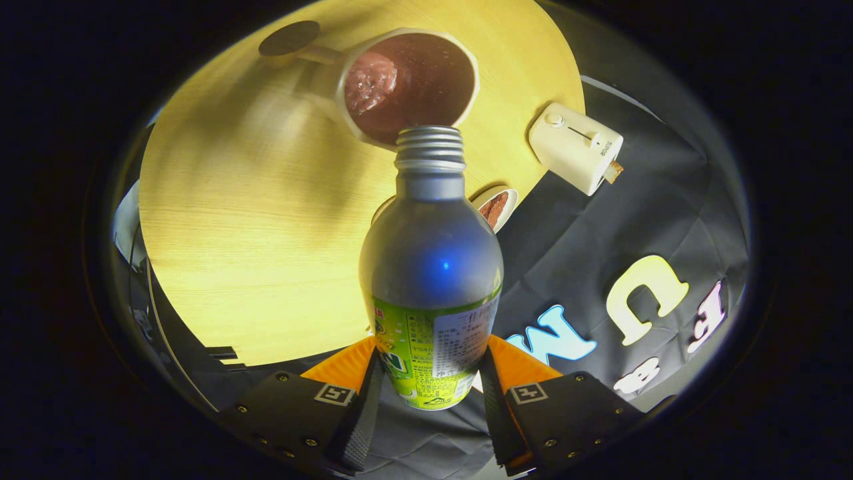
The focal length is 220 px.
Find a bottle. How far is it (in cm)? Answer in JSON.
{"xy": [430, 262], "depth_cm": 7.3}
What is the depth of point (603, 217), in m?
0.560
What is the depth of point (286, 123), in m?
0.141
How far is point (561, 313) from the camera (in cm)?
63.9
